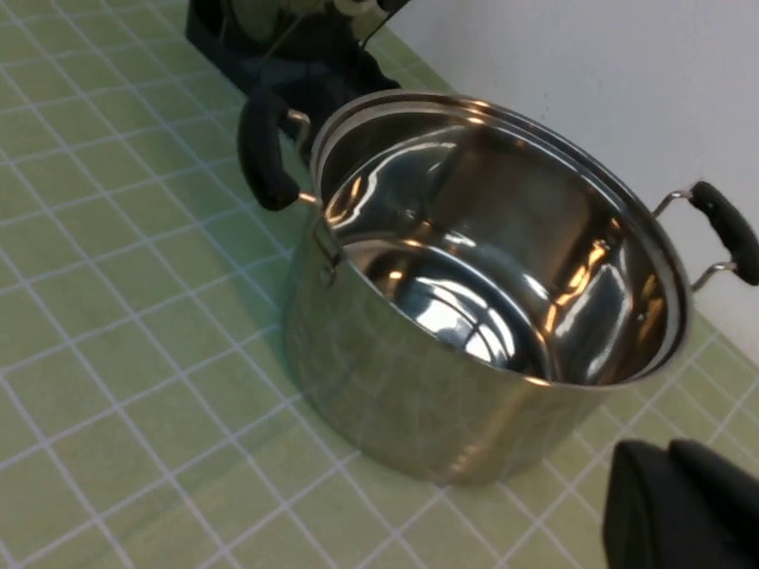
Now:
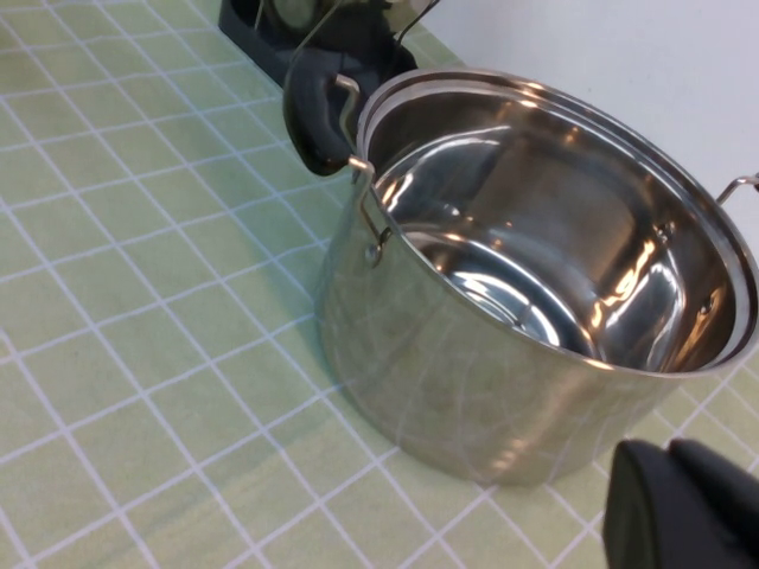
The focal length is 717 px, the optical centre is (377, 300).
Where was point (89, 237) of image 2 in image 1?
[63, 255]
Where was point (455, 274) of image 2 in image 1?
[417, 279]
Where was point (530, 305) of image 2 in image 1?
[488, 308]
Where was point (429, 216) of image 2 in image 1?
[389, 221]
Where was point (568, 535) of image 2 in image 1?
[517, 527]
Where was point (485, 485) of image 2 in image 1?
[441, 485]
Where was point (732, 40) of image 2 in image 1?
[680, 50]
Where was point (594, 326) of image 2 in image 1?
[547, 328]
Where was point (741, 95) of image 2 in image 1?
[689, 102]
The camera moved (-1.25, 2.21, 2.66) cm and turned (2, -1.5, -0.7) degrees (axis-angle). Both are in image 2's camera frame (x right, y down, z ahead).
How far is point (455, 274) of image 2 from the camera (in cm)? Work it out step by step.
Same point in image 1: (417, 279)
Lens distortion: small
Corrected for the turn = (417, 279) rotated by (-2, 1.5, 0.7) degrees = (436, 305)
Disparity in y = 305 − 274 = 31 px
Pixels from centre = 305 − 300 = 5 px
Depth = (focal length × move down − pixels from centre × move ahead) ÷ disparity = (717 × 2.21 − 5 × 2.66) ÷ 31 = (1584.57 − 13.3) ÷ 31 = 1571.27 ÷ 31 = 50.7 cm
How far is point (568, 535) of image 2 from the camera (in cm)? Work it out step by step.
Same point in image 1: (517, 527)
Lens distortion: small
Corrected for the turn = (517, 527) rotated by (-2, 1.5, 0.7) degrees = (535, 558)
Disparity in x = 535 − 568 = -33 px
Pixels from centre = 535 − 377 = 158 px
Depth = (focal length × move right − pixels from centre × move ahead) ÷ disparity = (717 × (-1.25) − 158 × 2.66) ÷ (-33) = (-896.25 − 420.28) ÷ (-33) = -1316.53 ÷ (-33) = 39.9 cm
